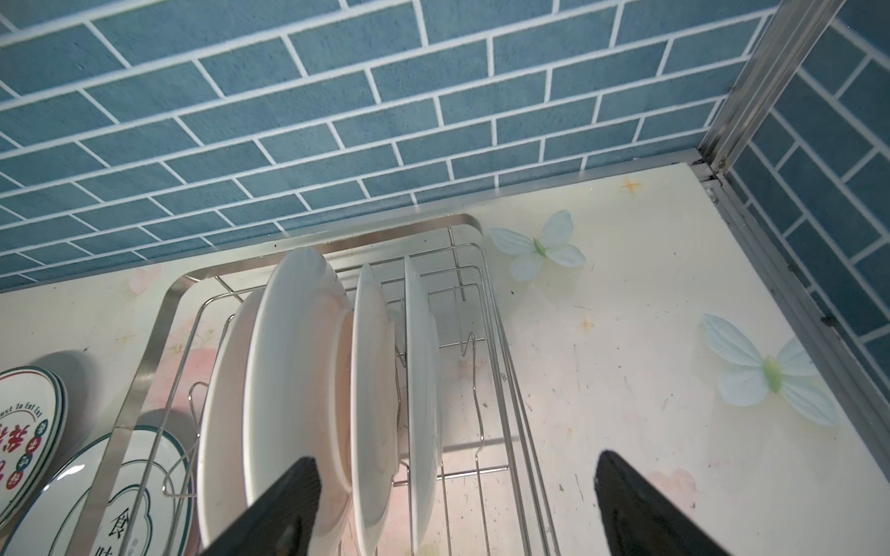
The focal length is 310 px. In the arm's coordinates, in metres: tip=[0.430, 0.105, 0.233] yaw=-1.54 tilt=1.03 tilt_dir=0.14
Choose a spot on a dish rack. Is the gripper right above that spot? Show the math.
Dish rack: at (489, 477)
Spot straight below the gripper: (496, 487)
Error right in the picture ≈ -0.005 m
Error up in the picture ≈ 0.007 m
Picture right, in the arm's axes = (cos(yaw), sin(yaw)) = (cos(-1.54), sin(-1.54)) = (0.031, -1.000)
Picture up, in the arm's axes = (-sin(yaw), cos(yaw)) = (1.000, 0.031)
Move = error right × picture right + error up × picture up = -0.005 × (0.031, -1.000) + 0.007 × (1.000, 0.031) = (0.007, 0.005) m
Target = tip + move = (0.430, 0.105) + (0.007, 0.005) = (0.437, 0.110) m
Length of the move = √(0.007² + 0.005²) = 0.009 m
Lined up (within 0.02 m)? 0.009 < 0.02, so yes
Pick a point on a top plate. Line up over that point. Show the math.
Top plate: at (295, 415)
Spot straight below the gripper: (496, 487)
Error right in the picture ≈ -0.083 m
Error up in the picture ≈ 0.026 m
Picture right, in the arm's axes = (cos(yaw), sin(yaw)) = (cos(-1.54), sin(-1.54)) = (0.031, -1.000)
Picture up, in the arm's axes = (-sin(yaw), cos(yaw)) = (1.000, 0.031)
Move = error right × picture right + error up × picture up = -0.083 × (0.031, -1.000) + 0.026 × (1.000, 0.031) = (0.023, 0.084) m
Target = tip + move = (0.430, 0.105) + (0.023, 0.084) = (0.453, 0.189) m
Length of the move = √(0.023² + 0.084²) = 0.087 m
Lined up before the move (within 0.02 m)? 0.087 ≥ 0.02, so no
